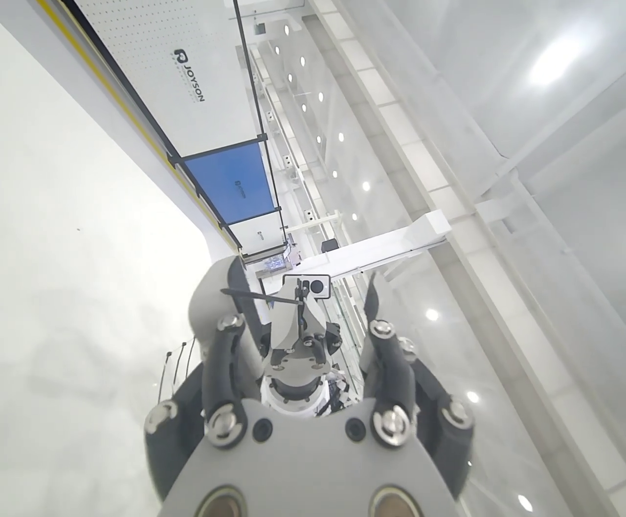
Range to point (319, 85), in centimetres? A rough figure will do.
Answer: The camera is 456 centimetres from point (319, 85).
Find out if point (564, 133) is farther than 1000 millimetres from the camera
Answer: yes
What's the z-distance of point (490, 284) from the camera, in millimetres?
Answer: Close to 2801 millimetres.
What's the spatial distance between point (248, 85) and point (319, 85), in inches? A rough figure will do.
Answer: I'd say 152 inches.
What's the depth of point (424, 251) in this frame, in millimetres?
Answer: Point (424, 251) sits about 3583 millimetres away.
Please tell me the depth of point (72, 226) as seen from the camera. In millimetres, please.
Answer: Roughly 236 millimetres from the viewpoint.
